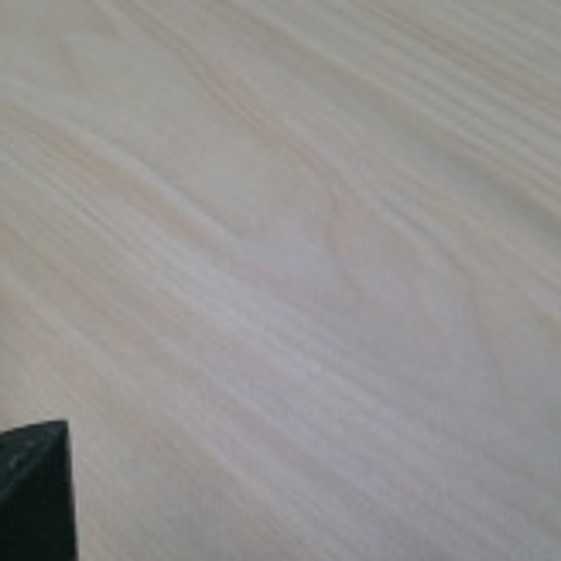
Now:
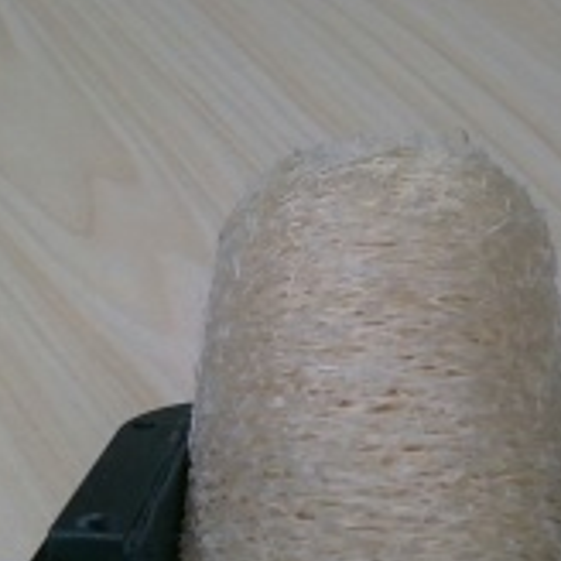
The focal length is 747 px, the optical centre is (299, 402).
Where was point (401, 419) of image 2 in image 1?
moved
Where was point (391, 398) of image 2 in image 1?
moved
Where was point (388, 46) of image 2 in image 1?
out of view
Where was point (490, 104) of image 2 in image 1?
out of view
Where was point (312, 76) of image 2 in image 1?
out of view
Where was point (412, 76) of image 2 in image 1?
out of view
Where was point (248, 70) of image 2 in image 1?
out of view
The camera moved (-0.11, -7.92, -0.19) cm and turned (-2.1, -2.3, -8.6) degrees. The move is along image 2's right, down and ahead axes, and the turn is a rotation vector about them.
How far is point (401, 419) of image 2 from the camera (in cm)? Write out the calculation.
Same point in image 1: it moved, so can't triangulate
Depth by eye ~ 6.5 cm
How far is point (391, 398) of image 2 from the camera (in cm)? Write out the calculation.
Same point in image 1: it moved, so can't triangulate
Depth by eye ~ 6.5 cm
